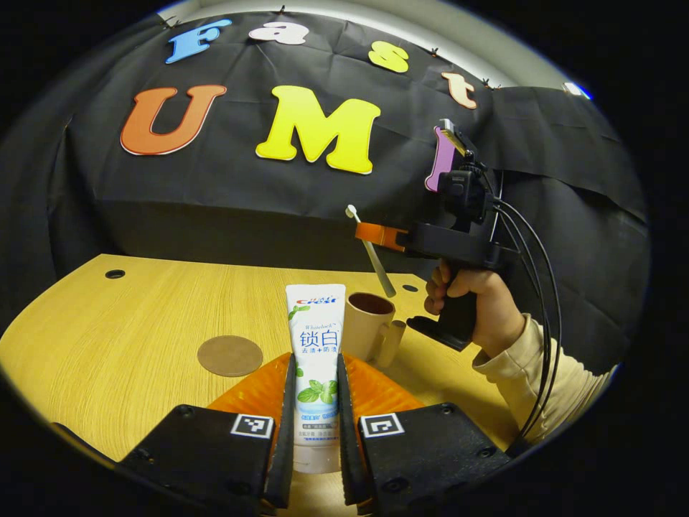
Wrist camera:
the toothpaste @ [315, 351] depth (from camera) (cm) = 12.6
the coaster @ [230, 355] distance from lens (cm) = 25.1
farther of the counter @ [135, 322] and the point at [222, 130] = point at [222, 130]
